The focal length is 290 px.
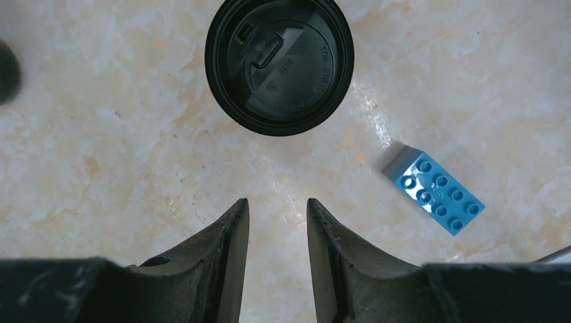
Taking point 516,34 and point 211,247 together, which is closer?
point 211,247

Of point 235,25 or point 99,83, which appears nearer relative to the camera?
point 235,25

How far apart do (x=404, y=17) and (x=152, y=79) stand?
0.711 feet

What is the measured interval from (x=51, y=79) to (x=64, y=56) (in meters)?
0.024

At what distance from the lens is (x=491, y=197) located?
0.250m

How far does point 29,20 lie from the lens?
252 millimetres

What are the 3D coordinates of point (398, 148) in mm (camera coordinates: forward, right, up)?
(248, 97, 13)

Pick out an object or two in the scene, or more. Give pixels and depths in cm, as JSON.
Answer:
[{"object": "blue toy brick", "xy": [434, 189], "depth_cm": 21.3}]

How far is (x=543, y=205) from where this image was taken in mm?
247

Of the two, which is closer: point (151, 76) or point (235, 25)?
point (235, 25)

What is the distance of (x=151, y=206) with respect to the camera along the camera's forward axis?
27.5 cm

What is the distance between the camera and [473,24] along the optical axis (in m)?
0.227

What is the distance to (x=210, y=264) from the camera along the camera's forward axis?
0.234 feet

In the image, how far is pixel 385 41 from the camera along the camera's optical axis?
0.234m

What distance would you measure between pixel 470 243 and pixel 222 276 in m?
0.258

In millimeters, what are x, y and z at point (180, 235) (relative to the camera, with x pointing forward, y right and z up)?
(279, -101, -69)

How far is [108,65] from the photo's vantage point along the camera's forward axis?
254mm

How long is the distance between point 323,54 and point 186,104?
5.21 inches
